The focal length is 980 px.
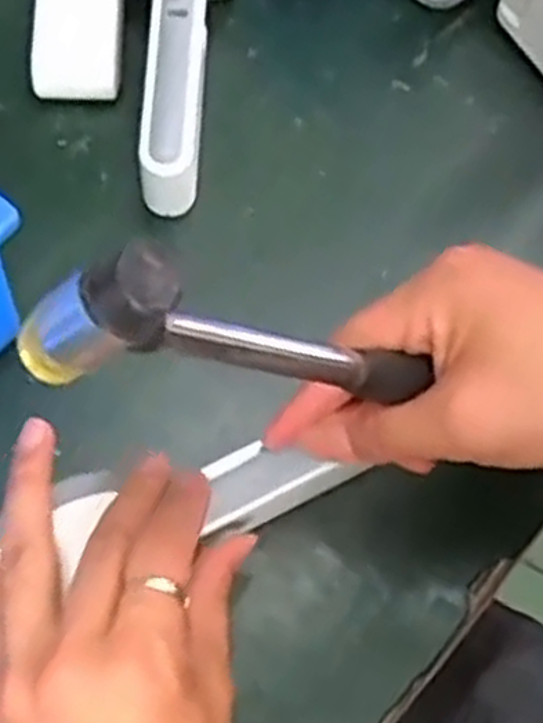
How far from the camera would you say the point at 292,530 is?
1.368 ft

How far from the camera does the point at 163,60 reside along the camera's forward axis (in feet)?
1.506

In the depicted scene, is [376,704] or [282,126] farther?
[282,126]

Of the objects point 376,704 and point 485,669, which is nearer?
point 376,704

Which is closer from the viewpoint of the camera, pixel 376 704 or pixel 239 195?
pixel 376 704

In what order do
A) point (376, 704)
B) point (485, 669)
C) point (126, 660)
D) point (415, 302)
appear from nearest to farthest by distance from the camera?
point (126, 660)
point (415, 302)
point (376, 704)
point (485, 669)

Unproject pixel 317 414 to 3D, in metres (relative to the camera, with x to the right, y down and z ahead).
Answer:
(0.017, 0.020, 0.369)

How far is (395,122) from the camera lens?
1.659ft

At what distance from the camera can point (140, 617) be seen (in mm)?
301

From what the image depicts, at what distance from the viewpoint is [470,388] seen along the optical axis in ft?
1.084

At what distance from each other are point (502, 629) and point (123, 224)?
36.1 centimetres

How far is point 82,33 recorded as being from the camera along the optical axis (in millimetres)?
499

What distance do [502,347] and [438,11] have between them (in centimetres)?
25.6

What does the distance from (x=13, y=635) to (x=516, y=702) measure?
1.158 ft

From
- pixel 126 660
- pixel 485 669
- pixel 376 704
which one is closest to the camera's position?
pixel 126 660

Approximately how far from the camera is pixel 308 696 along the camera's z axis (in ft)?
1.281

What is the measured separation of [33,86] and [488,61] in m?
0.221

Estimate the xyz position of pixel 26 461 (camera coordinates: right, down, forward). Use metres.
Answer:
(-0.087, 0.036, 0.346)

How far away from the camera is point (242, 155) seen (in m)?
0.489

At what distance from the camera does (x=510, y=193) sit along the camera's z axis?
48.8cm

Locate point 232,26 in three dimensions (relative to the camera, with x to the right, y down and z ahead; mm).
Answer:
(-20, -164, 521)

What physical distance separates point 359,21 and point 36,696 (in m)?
0.379

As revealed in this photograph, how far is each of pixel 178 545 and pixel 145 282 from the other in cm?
10.6
